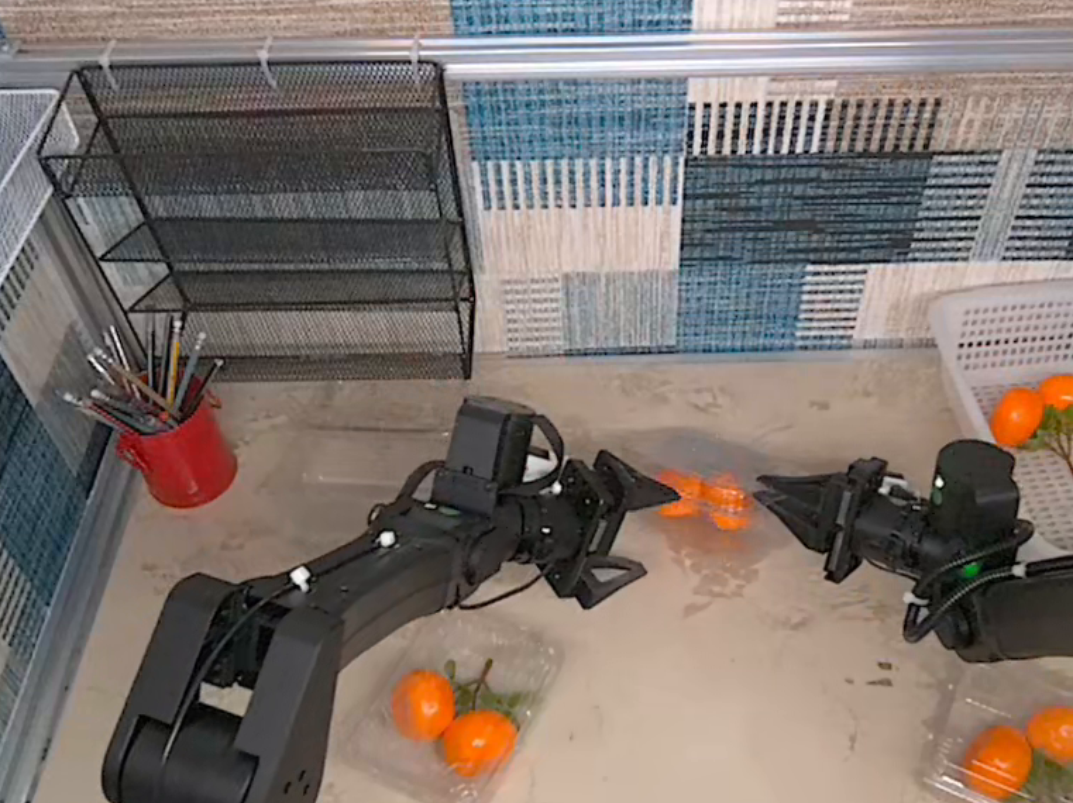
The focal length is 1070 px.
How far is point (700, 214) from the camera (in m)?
1.131
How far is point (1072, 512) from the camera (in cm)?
108.3
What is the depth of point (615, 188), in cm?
110.1
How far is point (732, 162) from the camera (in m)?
1.081
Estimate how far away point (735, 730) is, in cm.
94.5
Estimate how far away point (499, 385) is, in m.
1.218
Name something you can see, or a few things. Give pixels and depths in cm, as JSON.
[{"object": "orange left container", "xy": [423, 696], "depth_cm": 89.9}, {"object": "orange left container", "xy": [475, 743], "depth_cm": 88.0}, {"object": "orange right container", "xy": [997, 761], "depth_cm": 86.2}]
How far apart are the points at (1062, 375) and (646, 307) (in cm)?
46.2
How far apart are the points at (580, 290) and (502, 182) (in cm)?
15.9
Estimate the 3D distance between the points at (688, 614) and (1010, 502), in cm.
33.6
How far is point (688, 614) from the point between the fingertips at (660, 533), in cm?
12.0
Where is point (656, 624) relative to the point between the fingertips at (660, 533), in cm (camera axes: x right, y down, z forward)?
0.0, 9.2, 7.9
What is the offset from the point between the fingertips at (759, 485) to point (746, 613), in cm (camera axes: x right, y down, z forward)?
-0.3, 12.4, 6.3
